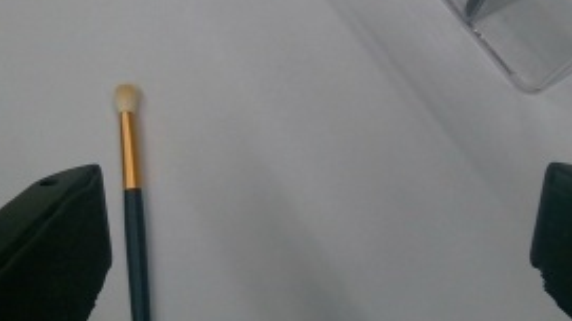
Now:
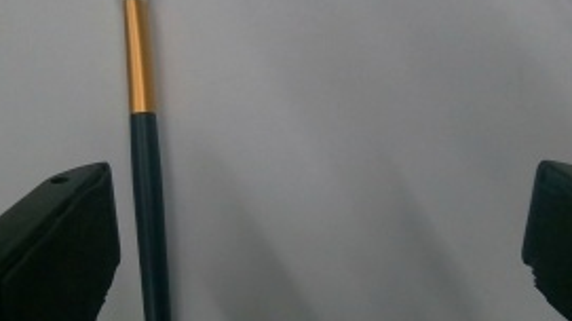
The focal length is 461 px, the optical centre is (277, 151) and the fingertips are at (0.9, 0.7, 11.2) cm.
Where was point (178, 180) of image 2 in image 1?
[160, 237]
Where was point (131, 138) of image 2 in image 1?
[124, 206]
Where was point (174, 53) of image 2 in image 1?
[155, 148]
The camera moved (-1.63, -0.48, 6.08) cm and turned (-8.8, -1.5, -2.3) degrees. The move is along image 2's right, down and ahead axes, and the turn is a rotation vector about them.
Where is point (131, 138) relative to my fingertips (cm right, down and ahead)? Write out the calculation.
Match in image 1: (124, 206)
Lens distortion: small
Without the rotation = (124, 206) rotated by (8.8, 1.5, 2.3) degrees = (137, 129)
Parallax in y = 129 - 138 = -9 px, too small to triangulate
Estimated depth ≈ 13.4 cm
Right of the camera = (x - centre x) · depth / focal length = (131 - 277) · 13.4 / 461 = -4.2 cm
Down from the camera = (y - centre y) · depth / focal length = (138 - 151) · 13.4 / 461 = -0.4 cm
Offset = (right, down, depth) - fingertips = (-4.2, -0.4, 13.4) - (0.9, 0.7, 11.2) = (-5.1, -1.1, 2.2) cm
Would the fingertips close on that exact spot? no
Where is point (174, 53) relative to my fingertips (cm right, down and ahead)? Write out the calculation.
Match in image 1: (155, 148)
Lens distortion: small
Without the rotation = (155, 148) rotated by (8.8, 1.5, 2.3) degrees = (168, 72)
Parallax in y = 72 - 53 = 19 px
Pixels from centre = 72 - 151 = -79 px
Depth = (focal length · move down - pixels from centre · move ahead) / parallax = (461 · (-0.48) - (-79) · 6.08) / 19 = (-221.28 - (-480.32)) / 19 = 259.04 / 19 = 13.6 cm
Right of the camera = (x - centre x) · depth / focal length = (174 - 277) · 13.6 / 461 = -3.0 cm
Down from the camera = (y - centre y) · depth / focal length = (53 - 151) · 13.6 / 461 = -2.9 cm
Offset = (right, down, depth) - fingertips = (-3.0, -2.9, 13.6) - (0.9, 0.7, 11.2) = (-3.9, -3.6, 2.4) cm
Would the fingertips close on that exact spot? no
